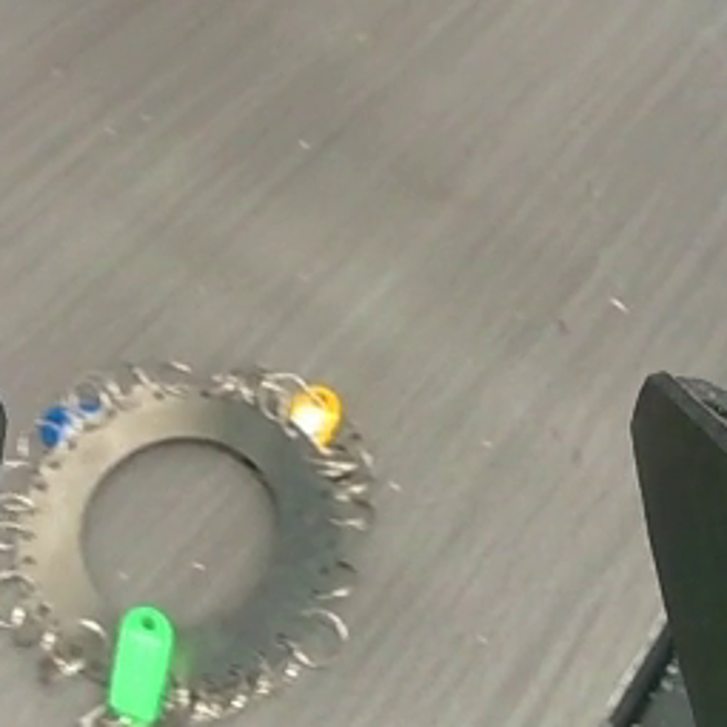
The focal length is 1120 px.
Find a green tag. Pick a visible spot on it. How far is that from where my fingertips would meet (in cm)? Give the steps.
Where the fingertips would meet: pixel (325, 403), depth ≈ 14.9 cm
Green tag: pixel (149, 637), depth ≈ 42.2 cm
Forward = object depth - fingertip depth = 42.2 - 14.9 = 27.3 cm
Right of the fingertips ≈ -7.3 cm
Down from the fingertips ≈ 12.2 cm
Total distance = sqrt(forward^2 + right^2 + down^2) = sqrt(27.3^2 + (-7.3)^2 + 12.2^2) = 30.8 cm
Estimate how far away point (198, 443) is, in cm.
51.4
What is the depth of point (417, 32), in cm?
68.7
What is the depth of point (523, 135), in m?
0.64
